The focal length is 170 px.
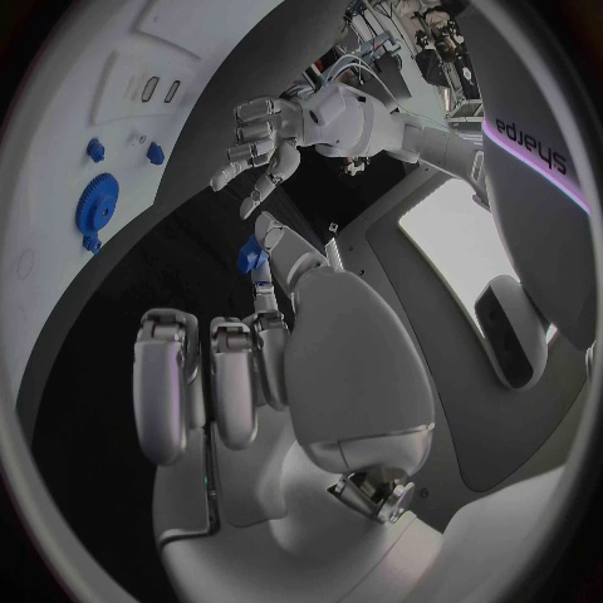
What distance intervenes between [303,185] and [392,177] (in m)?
1.493

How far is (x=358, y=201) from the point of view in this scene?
2.548 metres

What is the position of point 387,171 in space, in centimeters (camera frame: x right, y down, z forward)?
(145.4, -166.7, 217.7)

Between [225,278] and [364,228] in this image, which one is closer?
[225,278]

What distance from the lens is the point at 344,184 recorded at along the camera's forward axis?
236.7 centimetres

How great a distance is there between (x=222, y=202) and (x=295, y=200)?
1736 mm

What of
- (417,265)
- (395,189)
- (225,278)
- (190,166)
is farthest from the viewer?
(395,189)

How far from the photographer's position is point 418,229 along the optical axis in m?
1.670

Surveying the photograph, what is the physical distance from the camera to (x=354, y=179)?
228.5 centimetres

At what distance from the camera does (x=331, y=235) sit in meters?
2.967

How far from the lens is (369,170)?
2.192 meters

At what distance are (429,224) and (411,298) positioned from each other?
86.6 centimetres

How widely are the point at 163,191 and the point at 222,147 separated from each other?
8.86 inches

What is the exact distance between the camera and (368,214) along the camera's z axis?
2.499 meters

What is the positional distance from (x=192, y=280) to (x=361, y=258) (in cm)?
210.6

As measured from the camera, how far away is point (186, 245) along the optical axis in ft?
2.236

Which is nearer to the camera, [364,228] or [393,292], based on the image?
[393,292]

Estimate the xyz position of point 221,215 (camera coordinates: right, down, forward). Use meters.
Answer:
(-0.493, -0.448, 0.984)

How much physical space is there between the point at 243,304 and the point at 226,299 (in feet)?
0.335

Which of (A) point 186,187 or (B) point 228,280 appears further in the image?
(B) point 228,280

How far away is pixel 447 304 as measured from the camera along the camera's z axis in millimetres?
1139

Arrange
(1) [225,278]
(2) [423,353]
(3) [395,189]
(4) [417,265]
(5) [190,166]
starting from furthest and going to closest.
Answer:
(3) [395,189], (4) [417,265], (2) [423,353], (1) [225,278], (5) [190,166]

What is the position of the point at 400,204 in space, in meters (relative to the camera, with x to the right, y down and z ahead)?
(1.522, -1.145, 2.063)
